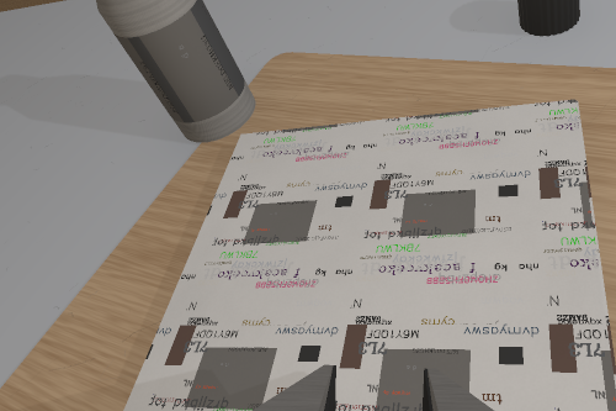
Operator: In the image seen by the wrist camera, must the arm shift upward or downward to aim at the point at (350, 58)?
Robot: Shift up, then it points at the point at (350, 58).
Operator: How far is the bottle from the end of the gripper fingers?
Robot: I estimate 20.0 centimetres.
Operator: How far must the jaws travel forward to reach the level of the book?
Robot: The book: 5.7 centimetres.
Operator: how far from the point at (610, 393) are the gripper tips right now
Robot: About 6.8 centimetres.
